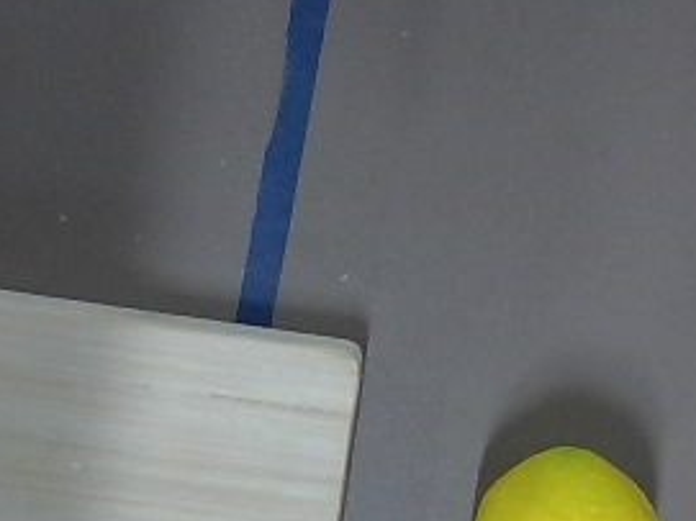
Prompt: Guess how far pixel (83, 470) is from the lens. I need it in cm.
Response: About 32.5 cm

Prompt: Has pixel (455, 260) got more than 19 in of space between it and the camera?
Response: No

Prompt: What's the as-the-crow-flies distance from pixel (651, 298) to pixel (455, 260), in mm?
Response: About 55 mm

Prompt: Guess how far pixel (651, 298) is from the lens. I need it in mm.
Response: About 323 mm

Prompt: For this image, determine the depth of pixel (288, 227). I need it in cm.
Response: About 32.7 cm

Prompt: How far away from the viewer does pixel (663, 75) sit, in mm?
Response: About 315 mm

